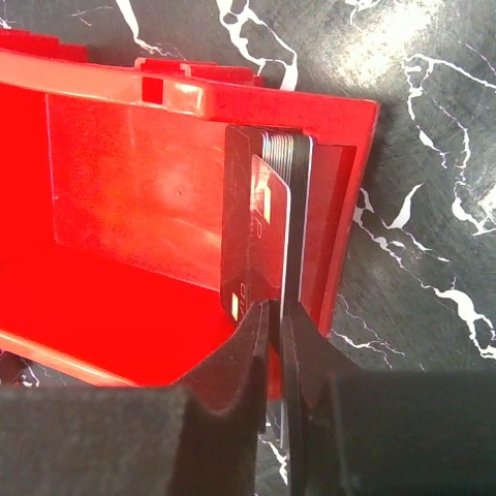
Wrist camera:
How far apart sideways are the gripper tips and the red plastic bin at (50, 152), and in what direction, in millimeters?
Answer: Left 115 mm
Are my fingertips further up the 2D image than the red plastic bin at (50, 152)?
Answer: No
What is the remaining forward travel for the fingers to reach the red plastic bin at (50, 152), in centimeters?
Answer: 11.2 cm
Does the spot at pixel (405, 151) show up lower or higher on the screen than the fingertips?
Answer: Higher
